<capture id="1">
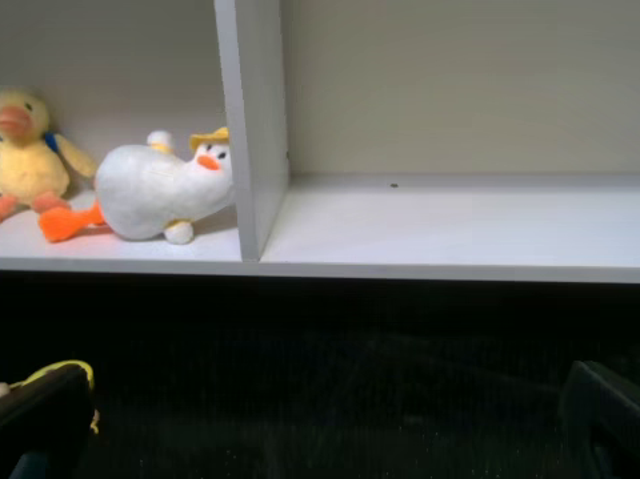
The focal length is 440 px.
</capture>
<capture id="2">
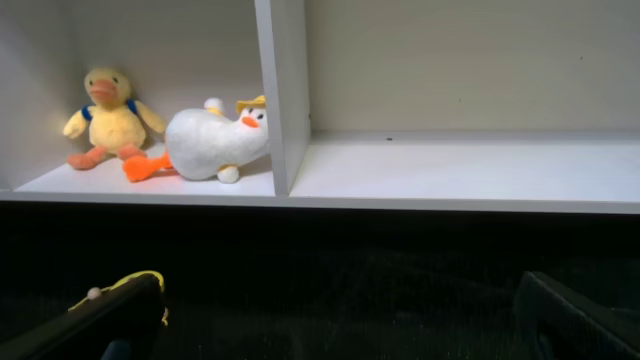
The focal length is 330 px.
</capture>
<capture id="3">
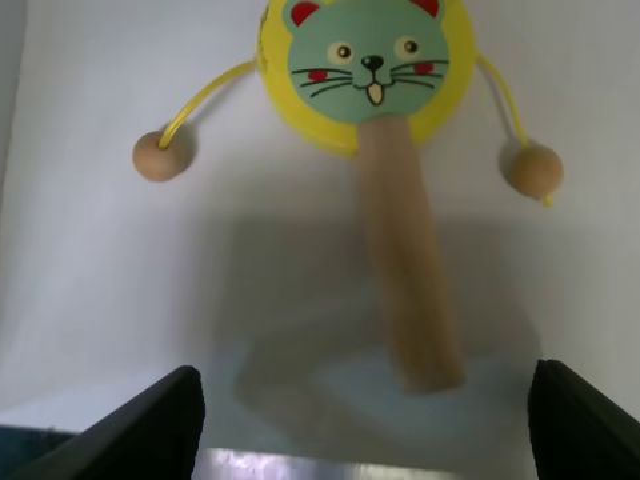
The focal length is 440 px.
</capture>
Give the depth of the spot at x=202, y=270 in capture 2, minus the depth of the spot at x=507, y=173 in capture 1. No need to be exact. -5 inches
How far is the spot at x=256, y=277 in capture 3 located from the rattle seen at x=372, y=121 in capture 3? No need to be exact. ~2 inches
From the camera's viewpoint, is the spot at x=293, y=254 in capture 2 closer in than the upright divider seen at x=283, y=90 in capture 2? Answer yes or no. No
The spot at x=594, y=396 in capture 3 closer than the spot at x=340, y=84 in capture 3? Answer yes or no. Yes
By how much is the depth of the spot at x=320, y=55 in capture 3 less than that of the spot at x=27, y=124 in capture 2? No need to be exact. 11 inches
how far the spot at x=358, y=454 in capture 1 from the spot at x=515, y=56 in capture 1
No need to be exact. ~15 inches
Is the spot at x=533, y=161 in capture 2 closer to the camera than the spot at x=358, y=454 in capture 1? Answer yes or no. No
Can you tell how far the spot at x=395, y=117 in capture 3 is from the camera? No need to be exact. ~4 inches
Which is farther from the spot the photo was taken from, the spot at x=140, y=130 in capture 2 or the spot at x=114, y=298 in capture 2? The spot at x=140, y=130 in capture 2
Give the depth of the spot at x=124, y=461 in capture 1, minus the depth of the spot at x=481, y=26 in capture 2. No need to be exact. -6 inches
